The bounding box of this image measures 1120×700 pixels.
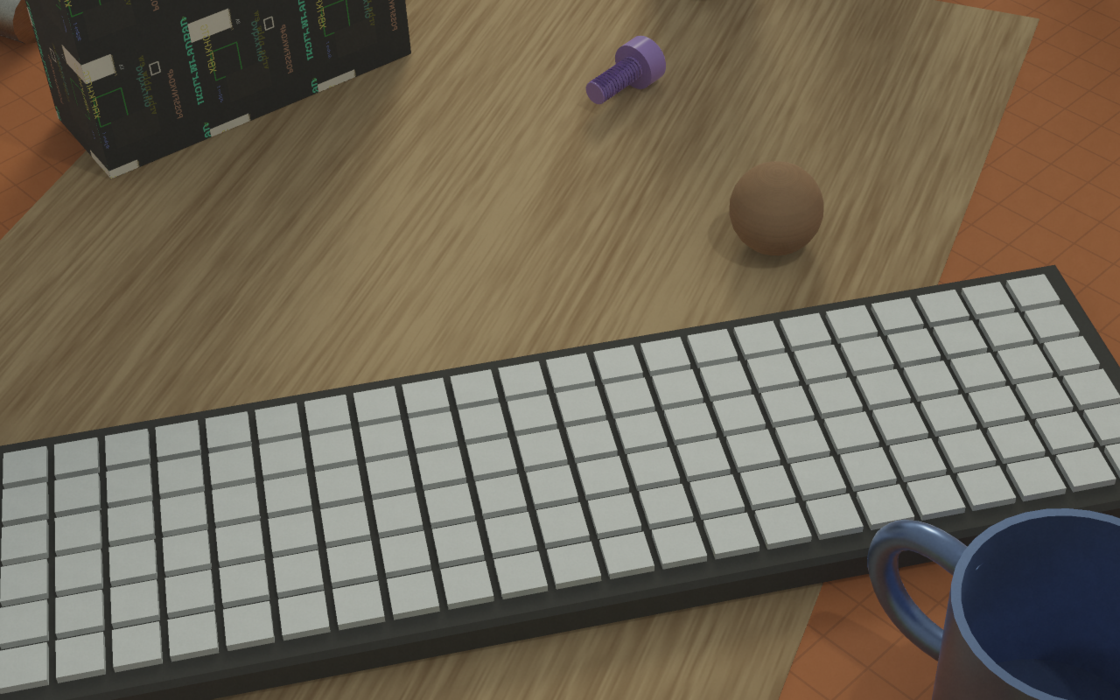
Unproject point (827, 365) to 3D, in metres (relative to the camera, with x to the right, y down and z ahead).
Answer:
(0.103, 0.006, 0.704)

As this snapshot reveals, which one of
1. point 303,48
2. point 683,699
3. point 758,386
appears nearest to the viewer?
point 683,699

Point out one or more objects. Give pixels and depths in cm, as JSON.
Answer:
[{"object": "mug", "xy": [1014, 605], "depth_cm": 59.4}, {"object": "ball", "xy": [776, 208], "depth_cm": 75.0}]

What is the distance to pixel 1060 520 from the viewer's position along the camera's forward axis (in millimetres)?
567

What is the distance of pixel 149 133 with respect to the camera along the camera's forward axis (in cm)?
83.3

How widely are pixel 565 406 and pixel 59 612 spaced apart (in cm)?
19.9

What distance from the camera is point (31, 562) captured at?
64.7cm

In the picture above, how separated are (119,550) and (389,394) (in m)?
0.12

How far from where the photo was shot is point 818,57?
2.901ft

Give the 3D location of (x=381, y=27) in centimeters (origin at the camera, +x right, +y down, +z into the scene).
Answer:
(-8.6, -15.6, 87.9)

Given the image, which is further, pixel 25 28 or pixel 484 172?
pixel 25 28

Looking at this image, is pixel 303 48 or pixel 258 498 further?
pixel 303 48

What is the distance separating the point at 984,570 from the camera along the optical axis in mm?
571

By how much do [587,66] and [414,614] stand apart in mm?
353

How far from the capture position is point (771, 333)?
71.8cm

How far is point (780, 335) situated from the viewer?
721mm

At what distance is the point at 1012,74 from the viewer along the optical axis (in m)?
0.87

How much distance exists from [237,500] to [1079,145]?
41.6 centimetres
